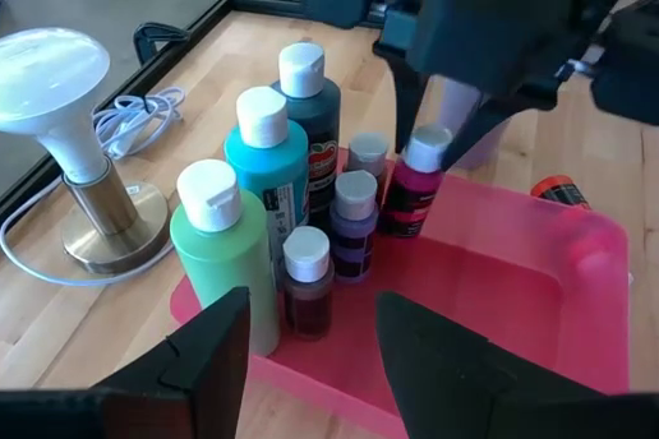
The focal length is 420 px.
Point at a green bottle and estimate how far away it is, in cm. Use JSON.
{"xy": [219, 235], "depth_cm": 19.4}
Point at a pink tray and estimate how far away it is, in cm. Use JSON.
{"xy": [511, 266], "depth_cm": 33.2}
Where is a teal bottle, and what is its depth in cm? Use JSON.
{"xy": [267, 144], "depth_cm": 22.4}
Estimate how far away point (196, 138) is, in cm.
46.3
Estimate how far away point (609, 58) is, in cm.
18.1
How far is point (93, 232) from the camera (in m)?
0.365
